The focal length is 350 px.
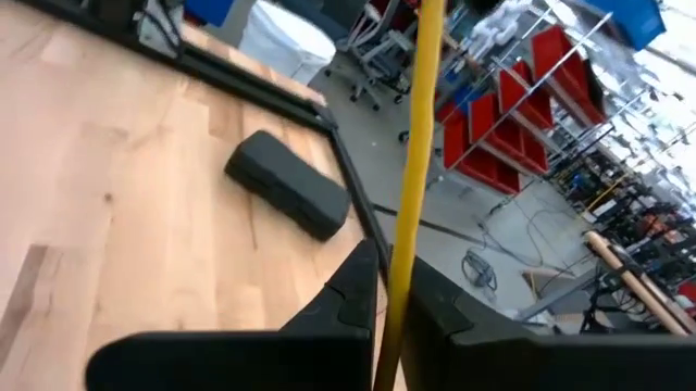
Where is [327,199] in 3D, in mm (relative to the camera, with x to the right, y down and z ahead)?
(-29, 2, 452)

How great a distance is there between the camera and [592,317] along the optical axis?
6.807ft

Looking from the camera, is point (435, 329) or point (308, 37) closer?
point (435, 329)

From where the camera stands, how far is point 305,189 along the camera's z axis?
1.421 feet

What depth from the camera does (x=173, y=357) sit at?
3.5 cm

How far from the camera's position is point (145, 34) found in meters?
0.474

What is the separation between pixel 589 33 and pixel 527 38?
21.28 inches

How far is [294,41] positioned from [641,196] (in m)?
5.031

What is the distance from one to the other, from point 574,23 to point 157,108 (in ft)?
10.490

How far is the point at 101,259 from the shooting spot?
0.880 feet

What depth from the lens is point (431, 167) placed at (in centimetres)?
346.2

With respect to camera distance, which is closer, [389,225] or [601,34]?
[389,225]

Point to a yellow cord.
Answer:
(414, 163)

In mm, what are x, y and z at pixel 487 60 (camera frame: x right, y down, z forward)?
(1234, -1235, 3152)

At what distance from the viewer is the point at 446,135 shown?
324.4 centimetres

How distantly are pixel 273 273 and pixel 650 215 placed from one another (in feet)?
18.411

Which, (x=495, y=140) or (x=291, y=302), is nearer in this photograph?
(x=291, y=302)

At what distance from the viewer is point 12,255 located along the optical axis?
9.25 inches
